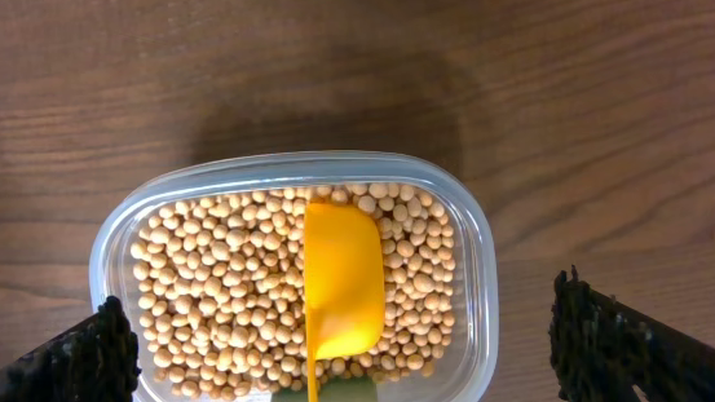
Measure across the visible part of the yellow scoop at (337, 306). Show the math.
Physical size ≈ 3.3 cm
Edges: (304, 306), (384, 306)
Size in pixels = 384 − 304 = 80 px
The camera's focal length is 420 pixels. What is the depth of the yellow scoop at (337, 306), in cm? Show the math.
Distance = focal length × physical size / size in pixels = 420 × 3.3 / 80 = 17.3 cm
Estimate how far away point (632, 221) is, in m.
0.232
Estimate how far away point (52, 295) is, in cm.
24.4
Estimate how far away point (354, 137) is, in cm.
22.8
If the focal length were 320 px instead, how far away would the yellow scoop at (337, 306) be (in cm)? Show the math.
Distance = focal length × physical size / size in pixels = 320 × 3.3 / 80 = 13.2 cm
